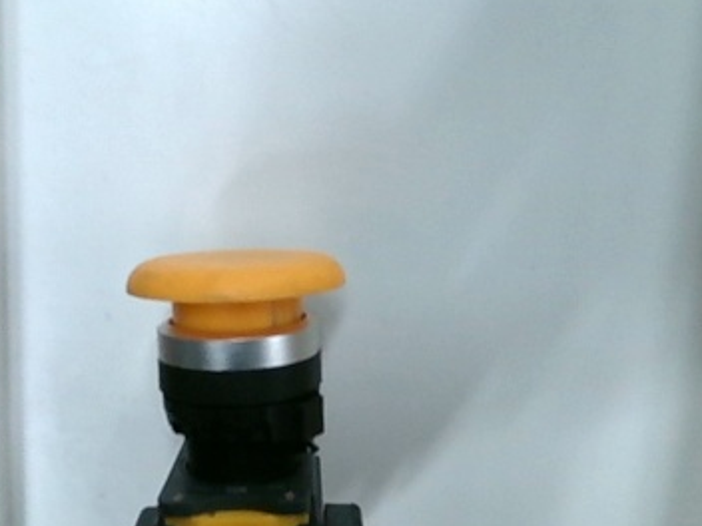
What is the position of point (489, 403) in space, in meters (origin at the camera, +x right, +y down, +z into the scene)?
(0.048, 0.049, 0.272)

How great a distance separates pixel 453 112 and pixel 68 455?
0.184m

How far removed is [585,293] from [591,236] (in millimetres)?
20

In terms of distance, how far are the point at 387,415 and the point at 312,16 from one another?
0.448 ft

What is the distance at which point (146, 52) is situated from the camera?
9.79 inches

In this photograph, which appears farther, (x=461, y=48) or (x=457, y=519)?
(x=457, y=519)

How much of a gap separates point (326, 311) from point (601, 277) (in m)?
0.093

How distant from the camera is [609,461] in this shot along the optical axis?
278 mm

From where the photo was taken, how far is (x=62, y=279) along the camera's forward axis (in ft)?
0.869

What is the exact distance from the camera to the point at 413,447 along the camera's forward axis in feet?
0.896

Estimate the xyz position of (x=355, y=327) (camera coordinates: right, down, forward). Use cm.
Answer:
(0.1, 2.2, 26.4)

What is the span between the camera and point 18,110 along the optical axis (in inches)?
10.03

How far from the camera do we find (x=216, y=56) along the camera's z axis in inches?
9.80

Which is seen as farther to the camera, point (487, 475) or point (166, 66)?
point (487, 475)

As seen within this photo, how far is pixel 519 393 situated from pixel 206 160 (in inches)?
5.27

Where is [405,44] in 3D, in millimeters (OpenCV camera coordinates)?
(17, -70, 248)

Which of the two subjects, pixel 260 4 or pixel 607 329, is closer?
pixel 260 4

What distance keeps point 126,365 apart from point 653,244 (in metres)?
0.185

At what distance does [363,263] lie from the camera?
260 millimetres

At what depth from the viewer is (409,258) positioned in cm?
26.0

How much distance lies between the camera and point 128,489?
0.922 ft
